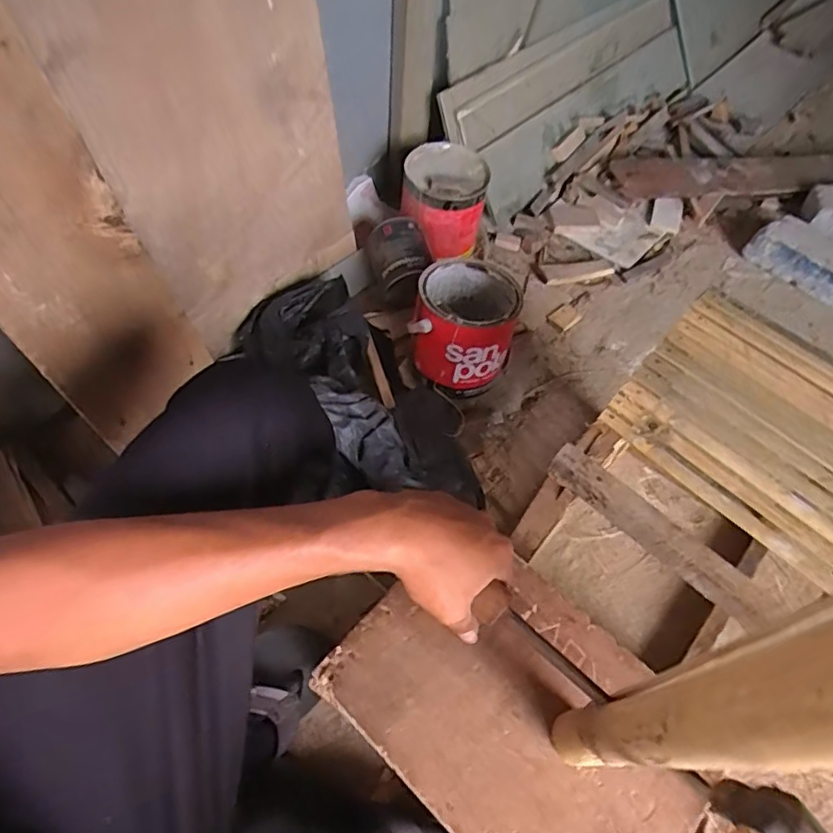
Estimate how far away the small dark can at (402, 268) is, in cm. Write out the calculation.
Edges: (381, 222), (414, 304)
True size ≈ 15.4 cm
Apparent size = √((414 − 381)² + (304 − 222)²) = 88 px
Focal length ≈ 580 px
Distance = focal length × true size ÷ apparent size = 580 × 15.4 ÷ 88 = 101.5 cm
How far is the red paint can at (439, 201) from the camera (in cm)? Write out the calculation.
Edges: (444, 140), (444, 259)
True size ≈ 22.0 cm
Apparent size = 259 − 140 = 119 px
Distance = focal length × true size ÷ apparent size = 580 × 22.0 ÷ 119 = 107.2 cm
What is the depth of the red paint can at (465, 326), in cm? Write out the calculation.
Edges: (464, 258), (464, 396)
True size ≈ 21.2 cm
Apparent size = 396 − 258 = 138 px
Distance = focal length × true size ÷ apparent size = 580 × 21.2 ÷ 138 = 89.1 cm
